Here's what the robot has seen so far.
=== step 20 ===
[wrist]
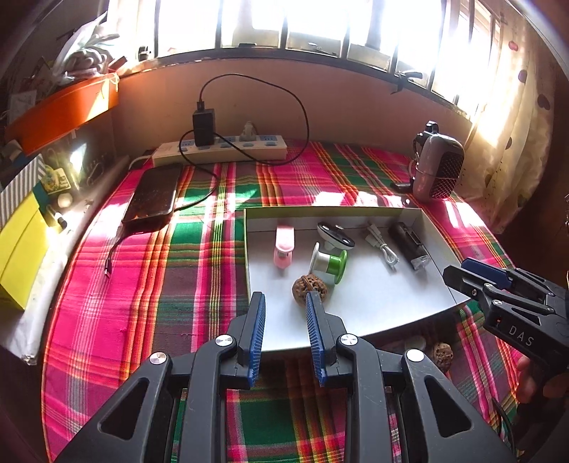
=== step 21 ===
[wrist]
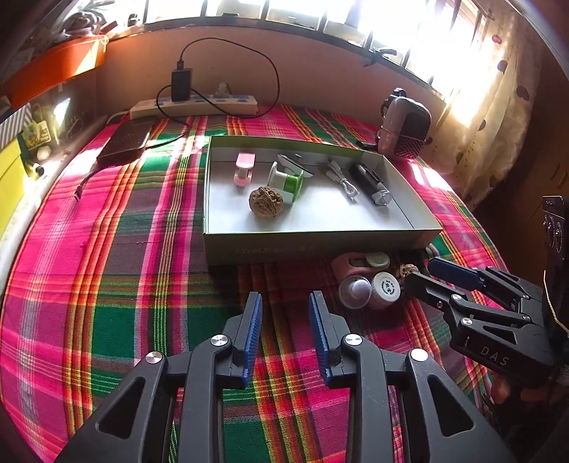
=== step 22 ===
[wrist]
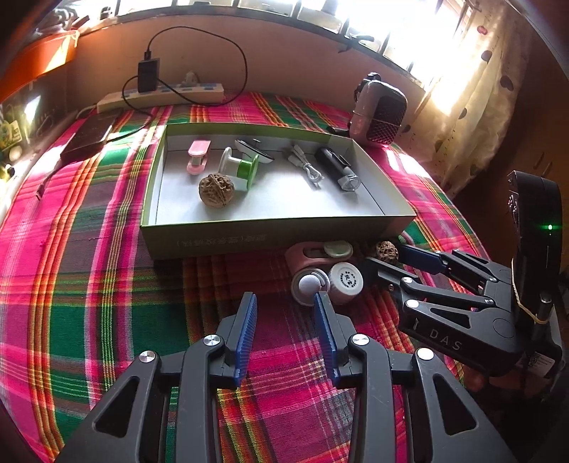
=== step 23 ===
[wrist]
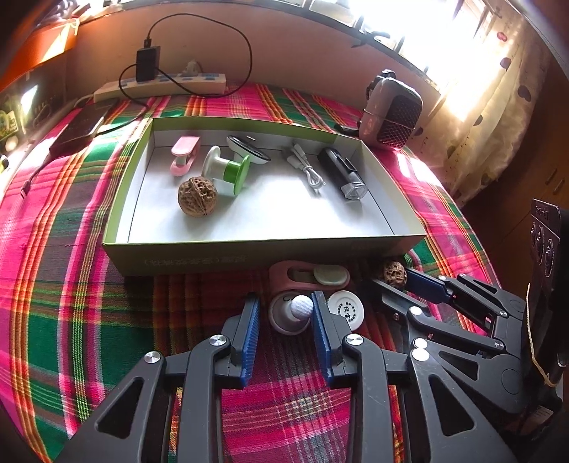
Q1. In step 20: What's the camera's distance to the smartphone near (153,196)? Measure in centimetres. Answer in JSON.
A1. {"value_cm": 26.5}

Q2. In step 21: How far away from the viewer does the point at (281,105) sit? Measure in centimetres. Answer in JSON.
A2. {"value_cm": 45.9}

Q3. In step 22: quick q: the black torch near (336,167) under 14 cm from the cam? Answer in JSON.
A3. {"value": false}

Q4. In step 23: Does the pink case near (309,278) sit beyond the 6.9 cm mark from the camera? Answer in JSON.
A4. {"value": true}

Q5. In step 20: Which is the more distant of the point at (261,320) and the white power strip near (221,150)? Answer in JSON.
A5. {"value": "white power strip near (221,150)"}

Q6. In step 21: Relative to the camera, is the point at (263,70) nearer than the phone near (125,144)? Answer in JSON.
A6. {"value": false}

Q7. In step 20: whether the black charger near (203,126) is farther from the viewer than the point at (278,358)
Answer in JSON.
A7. {"value": true}

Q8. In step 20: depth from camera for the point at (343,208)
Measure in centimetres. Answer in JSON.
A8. {"value_cm": 24.3}

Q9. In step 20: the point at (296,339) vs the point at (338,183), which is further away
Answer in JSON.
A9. {"value": "point at (338,183)"}

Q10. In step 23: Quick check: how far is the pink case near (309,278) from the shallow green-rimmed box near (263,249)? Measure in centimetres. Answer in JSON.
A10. {"value_cm": 3.2}

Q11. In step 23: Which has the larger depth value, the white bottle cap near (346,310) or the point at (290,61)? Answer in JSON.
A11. {"value": "point at (290,61)"}

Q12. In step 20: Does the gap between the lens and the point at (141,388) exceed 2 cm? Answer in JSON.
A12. {"value": true}

